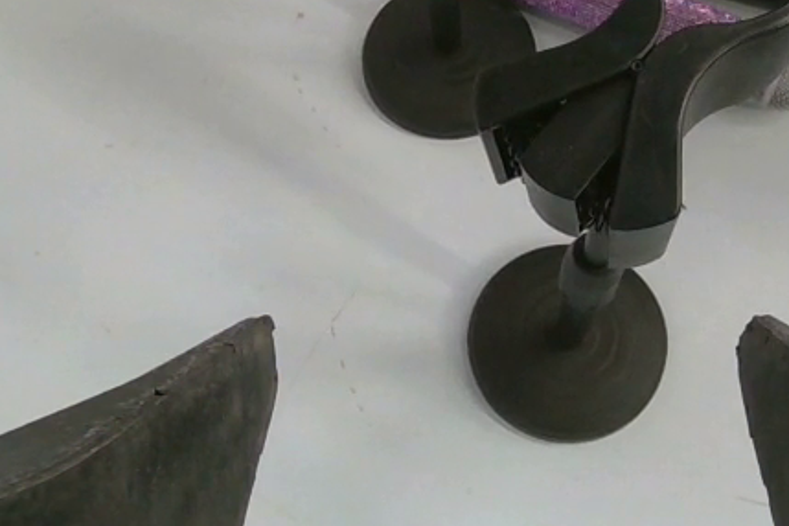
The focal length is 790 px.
Distance from the fingertips to the round-base stand at (569, 394): 0.283 meters.
Distance from the claw tips to the black clip stand at (451, 30) is estimated at 0.351 meters.
